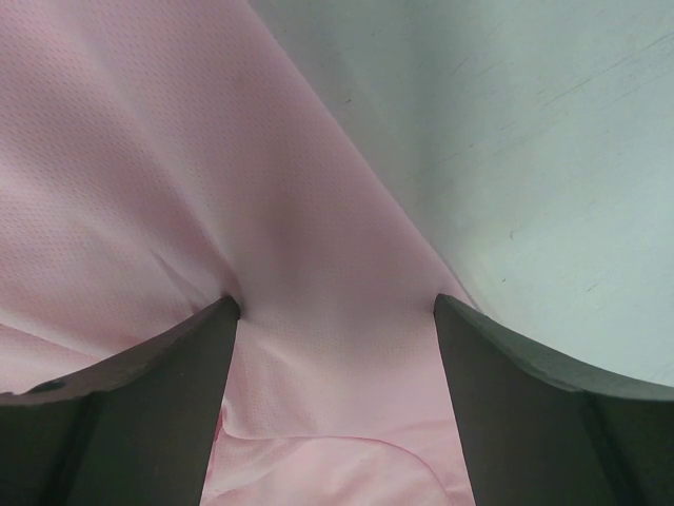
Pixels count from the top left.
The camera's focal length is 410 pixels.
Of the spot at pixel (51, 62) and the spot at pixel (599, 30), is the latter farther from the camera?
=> Yes.
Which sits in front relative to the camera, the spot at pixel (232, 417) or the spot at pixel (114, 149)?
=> The spot at pixel (114, 149).
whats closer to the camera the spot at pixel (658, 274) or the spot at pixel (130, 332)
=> The spot at pixel (130, 332).
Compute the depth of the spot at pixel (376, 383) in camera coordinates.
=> About 18.8 centimeters.
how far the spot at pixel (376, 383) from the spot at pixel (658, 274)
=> About 14.8 centimeters.
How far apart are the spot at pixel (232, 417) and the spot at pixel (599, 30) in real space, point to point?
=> About 18.4 centimeters.
